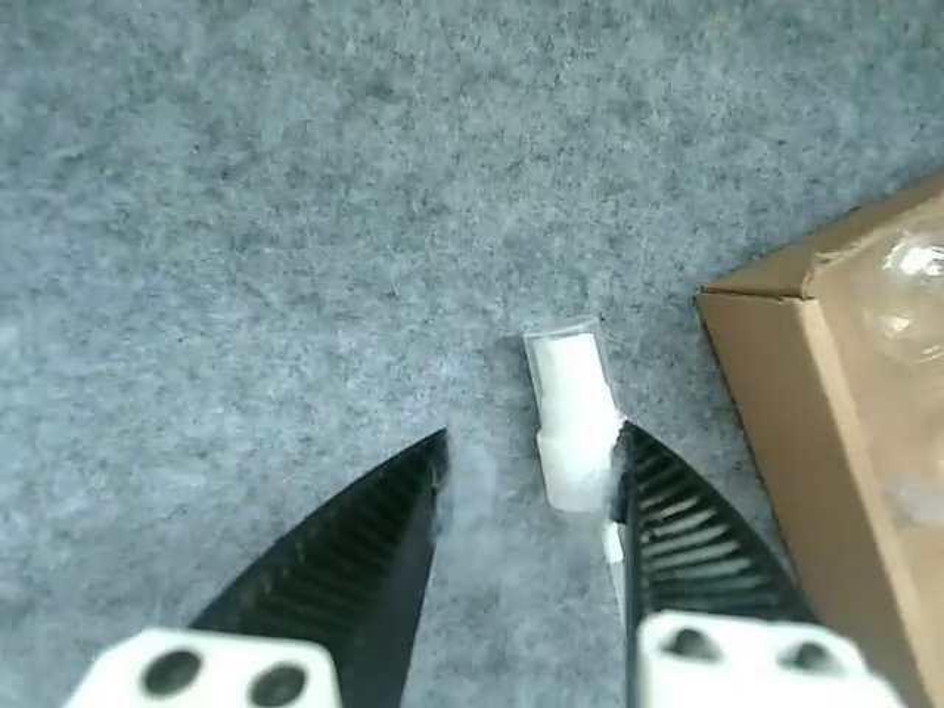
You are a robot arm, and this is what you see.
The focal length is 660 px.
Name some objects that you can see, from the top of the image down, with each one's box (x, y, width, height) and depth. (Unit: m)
- cardboard box: [698, 171, 246, 537], 0.136 m
- white plastic bottle: [525, 317, 100, 196], 0.148 m

